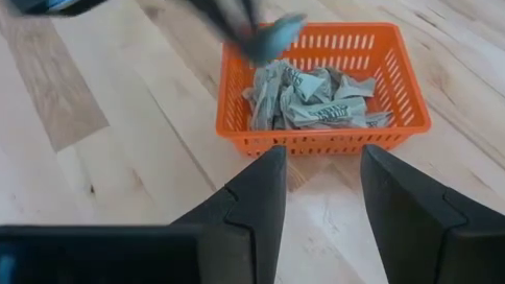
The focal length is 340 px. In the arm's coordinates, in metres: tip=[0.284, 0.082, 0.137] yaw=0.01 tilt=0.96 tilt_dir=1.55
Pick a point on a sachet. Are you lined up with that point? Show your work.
Sachet: pixel (275, 34)
Going straight down, the gripper lands at: (296, 254)
Gap right in the picture: about -0.018 m
Gap up in the picture: about 0.094 m
Picture right, in the arm's axes = (cos(yaw), sin(yaw)) = (cos(0.01), sin(0.01)) = (1.000, 0.010)
Picture up, in the arm's axes = (-sin(yaw), cos(yaw)) = (-0.010, 1.000)
Move = gap right * picture right + gap up * picture up = -0.018 * (1.000, 0.010) + 0.094 * (-0.010, 1.000) = (-0.019, 0.094) m
Target = tip + move = (0.284, 0.082) + (-0.019, 0.094) = (0.265, 0.176) m
Distance to move = sqrt((-0.019)^2 + 0.094^2) = 0.096 m
Lined up (within 0.02 m)? 0.096 >= 0.02, so no
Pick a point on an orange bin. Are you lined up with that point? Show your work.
Orange bin: pixel (401, 77)
Going straight down, the gripper lands at: (296, 254)
Gap right in the picture: about 0.086 m
Gap up in the picture: about 0.130 m
Picture right, in the arm's axes = (cos(yaw), sin(yaw)) = (cos(0.01), sin(0.01)) = (1.000, 0.010)
Picture up, in the arm's axes = (-sin(yaw), cos(yaw)) = (-0.010, 1.000)
Move = gap right * picture right + gap up * picture up = 0.086 * (1.000, 0.010) + 0.130 * (-0.010, 1.000) = (0.085, 0.131) m
Target = tip + move = (0.284, 0.082) + (0.085, 0.131) = (0.369, 0.213) m
Distance to move = sqrt(0.085^2 + 0.131^2) = 0.156 m
Lined up (within 0.02 m)? 0.156 >= 0.02, so no
